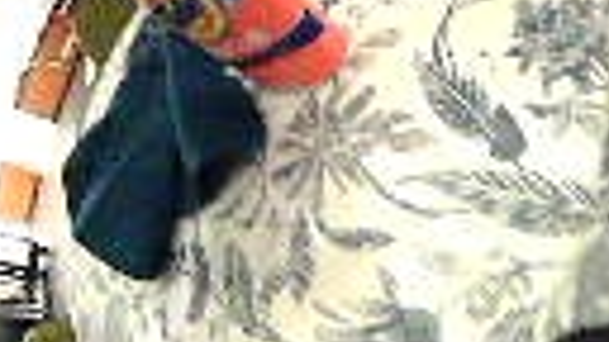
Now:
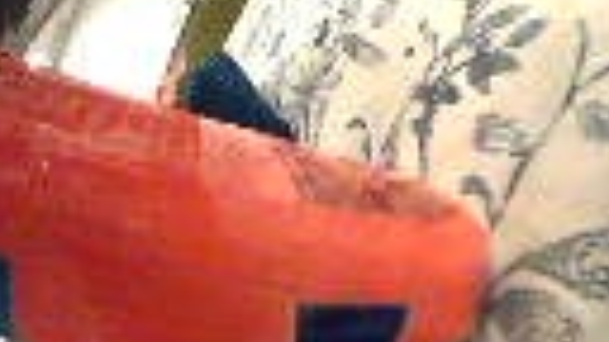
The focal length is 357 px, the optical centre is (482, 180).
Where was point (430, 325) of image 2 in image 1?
[328, 40]
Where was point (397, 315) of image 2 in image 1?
[321, 28]
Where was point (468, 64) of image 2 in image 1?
out of view
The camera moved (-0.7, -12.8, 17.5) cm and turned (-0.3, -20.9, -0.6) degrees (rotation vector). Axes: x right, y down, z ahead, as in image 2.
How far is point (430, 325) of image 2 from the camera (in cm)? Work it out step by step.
Same point in image 1: (328, 40)
Lens distortion: too large to triangulate
Depth ≈ 7.1 cm
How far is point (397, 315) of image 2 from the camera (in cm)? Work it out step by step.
Same point in image 1: (321, 28)
Lens distortion: too large to triangulate
Depth ≈ 6.2 cm
